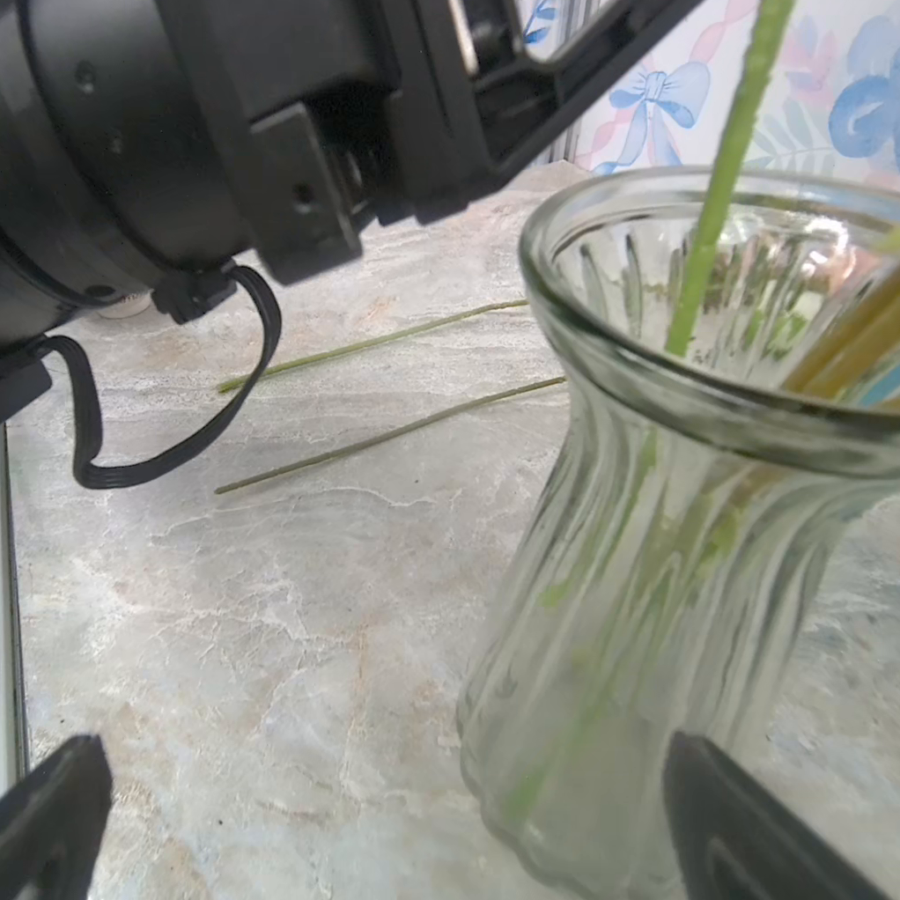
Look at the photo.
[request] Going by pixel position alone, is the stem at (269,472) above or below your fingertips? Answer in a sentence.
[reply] The stem at (269,472) appears above the fingertips in the image.
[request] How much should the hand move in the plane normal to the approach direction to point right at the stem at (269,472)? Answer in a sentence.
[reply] It's 72mm left and 109mm down.
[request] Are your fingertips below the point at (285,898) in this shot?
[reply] No.
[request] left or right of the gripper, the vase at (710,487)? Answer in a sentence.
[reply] The answer is right.
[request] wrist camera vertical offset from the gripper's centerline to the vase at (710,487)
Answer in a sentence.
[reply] Shift 28mm up to line up.
